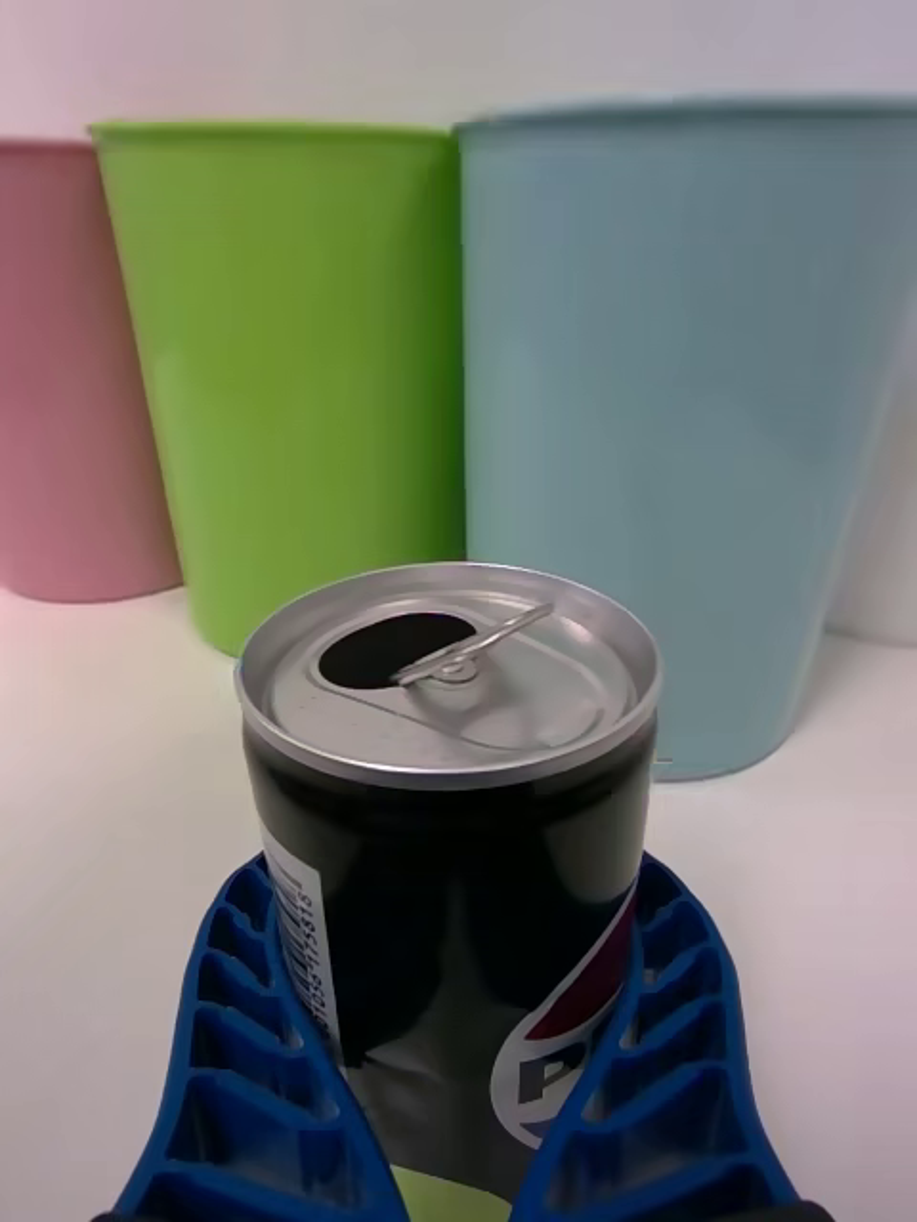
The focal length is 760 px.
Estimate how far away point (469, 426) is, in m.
0.279
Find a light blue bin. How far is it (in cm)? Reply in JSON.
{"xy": [679, 367], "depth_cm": 21.5}
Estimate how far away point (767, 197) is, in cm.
18.9
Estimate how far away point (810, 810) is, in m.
0.280
